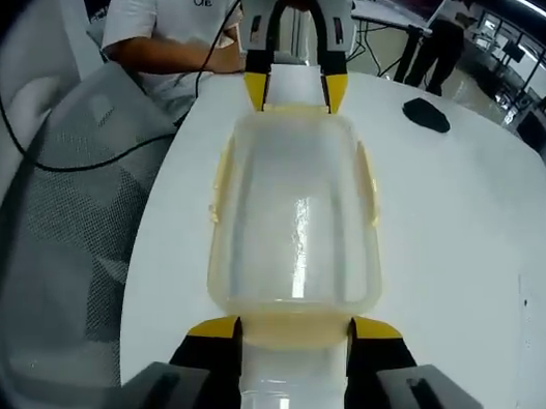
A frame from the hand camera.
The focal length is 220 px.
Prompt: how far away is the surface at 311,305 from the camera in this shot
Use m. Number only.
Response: 0.170

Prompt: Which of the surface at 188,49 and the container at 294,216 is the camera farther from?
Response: surface at 188,49

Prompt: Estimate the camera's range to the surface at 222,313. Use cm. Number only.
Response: 18.7

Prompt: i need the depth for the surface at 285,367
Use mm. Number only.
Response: 162

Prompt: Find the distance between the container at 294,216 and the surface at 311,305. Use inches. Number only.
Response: 3.5

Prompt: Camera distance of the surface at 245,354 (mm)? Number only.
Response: 169

